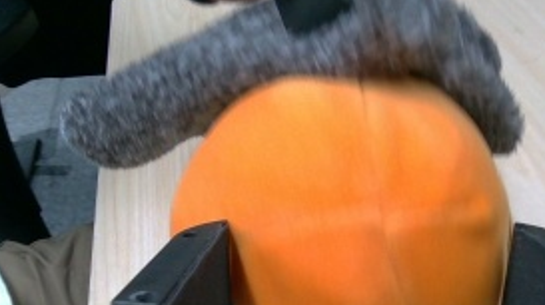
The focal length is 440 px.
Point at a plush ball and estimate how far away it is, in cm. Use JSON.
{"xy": [342, 168], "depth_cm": 9.3}
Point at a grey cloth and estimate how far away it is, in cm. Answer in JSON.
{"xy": [408, 32], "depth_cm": 10.5}
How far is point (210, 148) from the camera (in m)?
0.102
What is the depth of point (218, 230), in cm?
9.0
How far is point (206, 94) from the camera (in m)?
0.121
